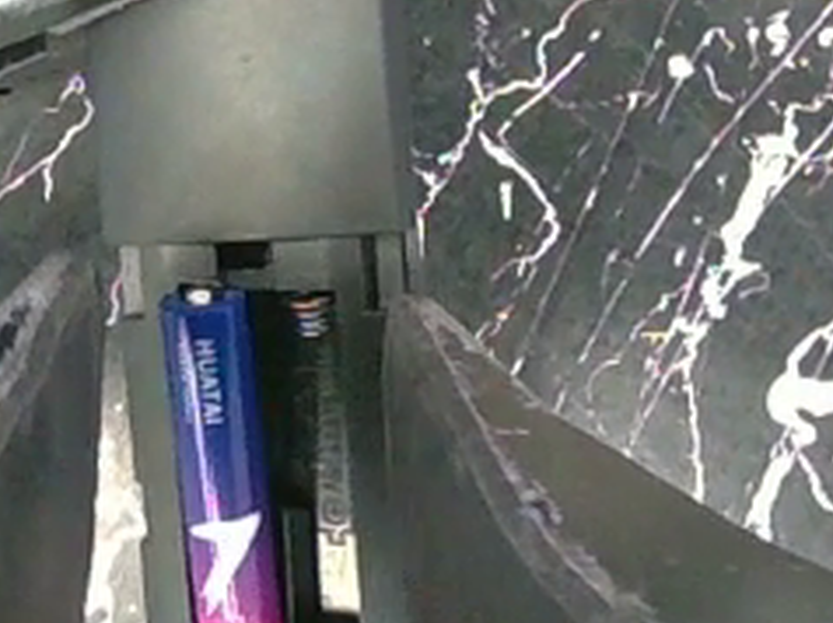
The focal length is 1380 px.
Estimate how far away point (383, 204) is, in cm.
15.6
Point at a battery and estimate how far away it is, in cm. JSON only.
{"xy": [229, 533], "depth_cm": 16.1}
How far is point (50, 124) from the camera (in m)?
0.438
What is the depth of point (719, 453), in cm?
38.2
